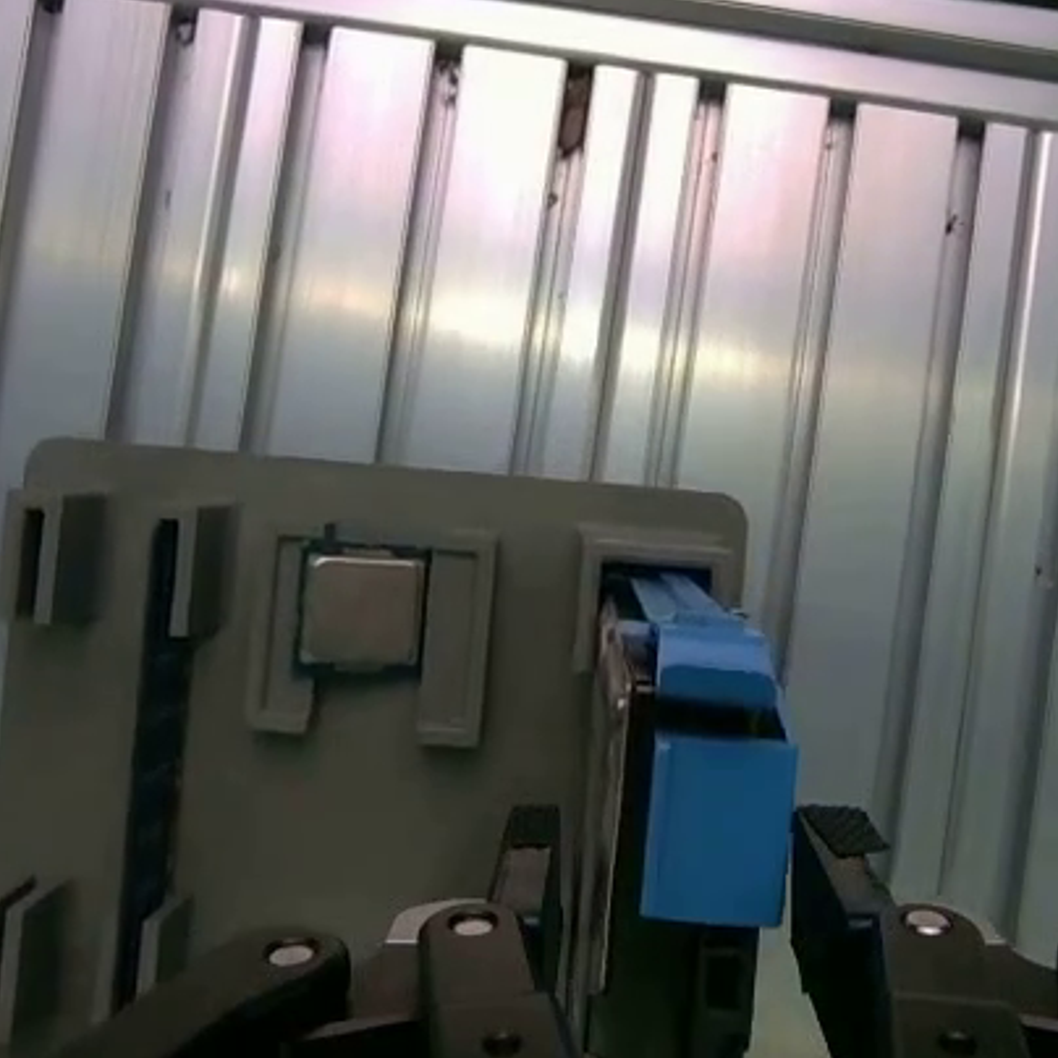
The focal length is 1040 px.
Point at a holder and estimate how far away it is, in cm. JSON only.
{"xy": [119, 857], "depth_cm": 26.6}
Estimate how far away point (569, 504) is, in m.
0.30
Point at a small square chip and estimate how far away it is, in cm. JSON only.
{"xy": [362, 608], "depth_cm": 28.6}
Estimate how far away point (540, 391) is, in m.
0.31
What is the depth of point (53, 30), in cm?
31.1
